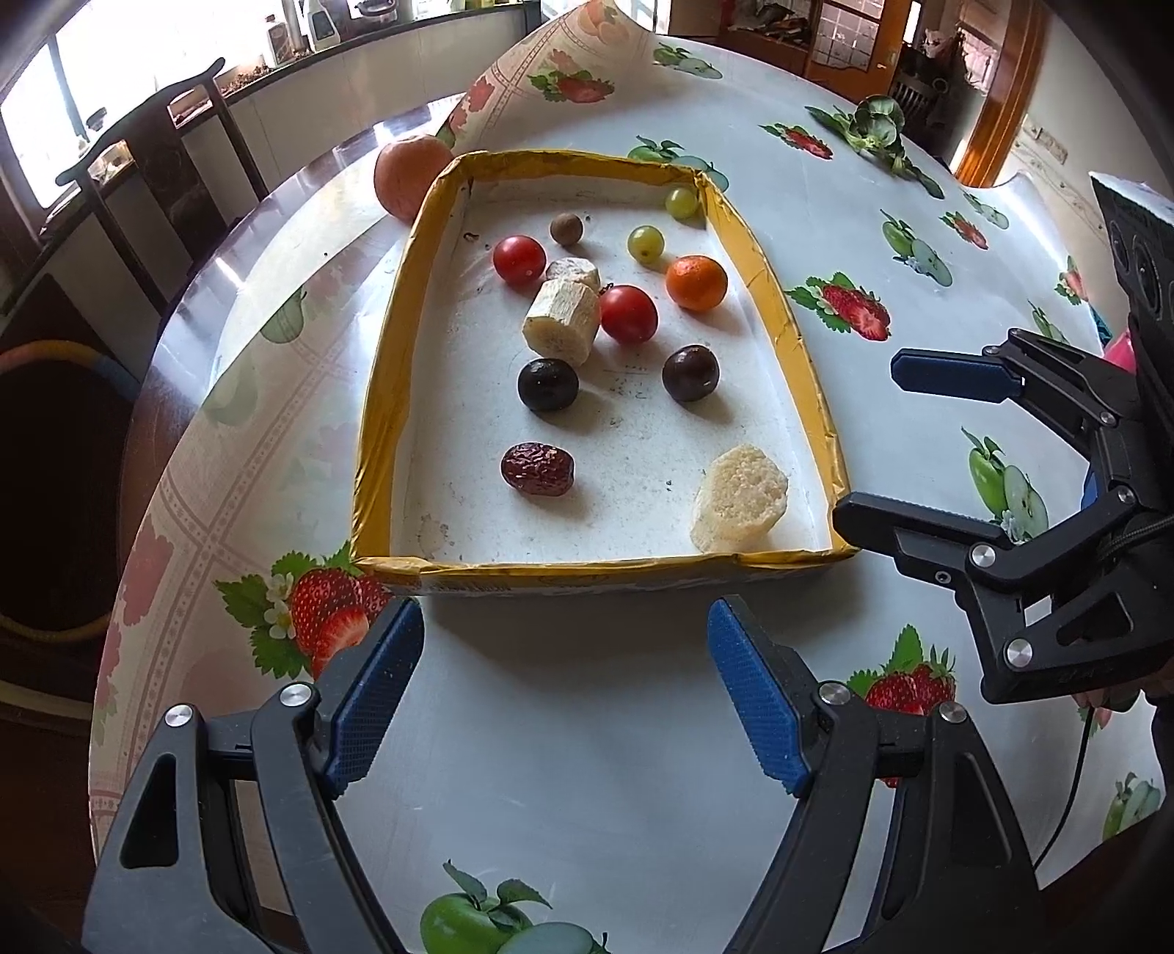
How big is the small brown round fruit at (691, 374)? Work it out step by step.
Physical size: about 2.5 cm
Edge pixels: (679, 349), (703, 397)
Size in pixels = sqrt((703 - 679)^2 + (397 - 349)^2) = 54 px
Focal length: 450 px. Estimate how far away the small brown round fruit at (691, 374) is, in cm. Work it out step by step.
Depth = focal length * physical size / size in pixels = 450 * 2.5 / 54 = 20.8 cm
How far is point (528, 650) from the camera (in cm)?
16.8
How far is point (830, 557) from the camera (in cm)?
14.4
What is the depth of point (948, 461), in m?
0.198
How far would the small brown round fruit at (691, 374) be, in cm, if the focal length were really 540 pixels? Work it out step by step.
Depth = focal length * physical size / size in pixels = 540 * 2.5 / 54 = 25.0 cm
